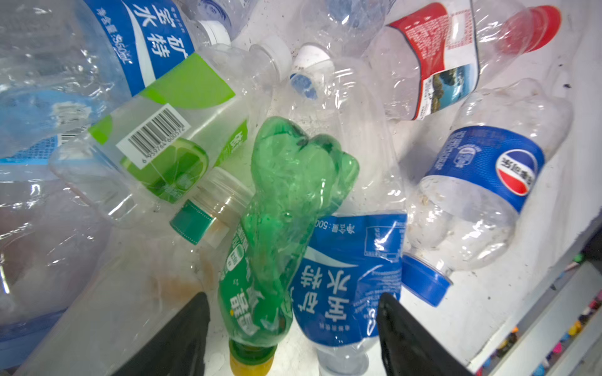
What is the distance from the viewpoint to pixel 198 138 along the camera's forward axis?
0.422ft

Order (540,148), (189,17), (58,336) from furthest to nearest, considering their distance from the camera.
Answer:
(189,17)
(540,148)
(58,336)

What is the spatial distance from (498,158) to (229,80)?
0.180 metres

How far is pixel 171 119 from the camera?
124mm

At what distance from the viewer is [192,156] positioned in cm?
12.8

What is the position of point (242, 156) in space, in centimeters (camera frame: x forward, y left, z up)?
(18.4, 4.6, 2.3)

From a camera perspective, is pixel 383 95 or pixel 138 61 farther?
pixel 383 95

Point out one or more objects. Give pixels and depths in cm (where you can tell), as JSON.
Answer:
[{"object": "crushed green bottle", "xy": [286, 208]}, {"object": "Pepsi bottle", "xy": [482, 182], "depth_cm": 13.7}, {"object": "blue-labelled bottle", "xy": [345, 279], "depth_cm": 12.1}]

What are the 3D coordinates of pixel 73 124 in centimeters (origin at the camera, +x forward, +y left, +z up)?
(13.4, 14.0, 3.6)

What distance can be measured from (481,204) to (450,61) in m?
0.100

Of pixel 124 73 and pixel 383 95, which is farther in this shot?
pixel 383 95

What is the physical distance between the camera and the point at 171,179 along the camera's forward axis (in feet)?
0.410

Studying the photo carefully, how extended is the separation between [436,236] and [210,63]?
18.1cm

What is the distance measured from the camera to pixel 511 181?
0.134 meters

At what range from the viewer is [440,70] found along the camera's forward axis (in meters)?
0.152

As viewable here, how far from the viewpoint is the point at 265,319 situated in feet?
0.308

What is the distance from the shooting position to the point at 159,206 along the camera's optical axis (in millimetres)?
129
